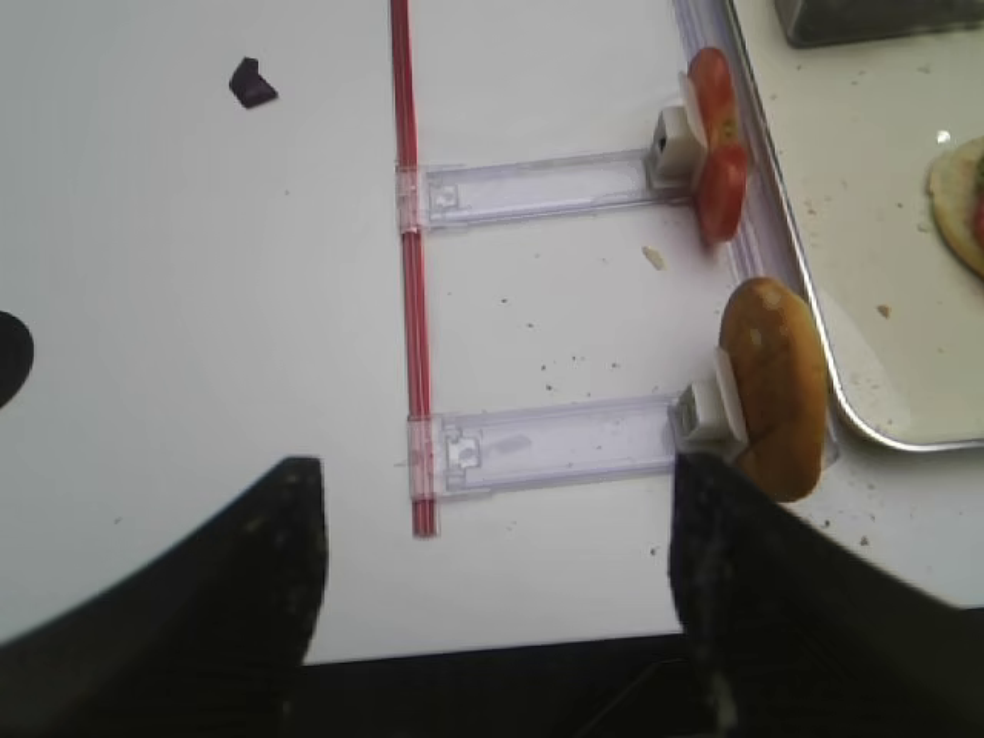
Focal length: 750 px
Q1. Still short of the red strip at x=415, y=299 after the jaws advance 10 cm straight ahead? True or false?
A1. true

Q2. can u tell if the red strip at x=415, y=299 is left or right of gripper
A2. left

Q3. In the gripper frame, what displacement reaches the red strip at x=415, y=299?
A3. 3.8 cm left, 5.3 cm down and 25.8 cm forward

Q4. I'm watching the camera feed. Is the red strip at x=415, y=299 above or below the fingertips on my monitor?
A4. above

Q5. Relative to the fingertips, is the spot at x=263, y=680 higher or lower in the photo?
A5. lower

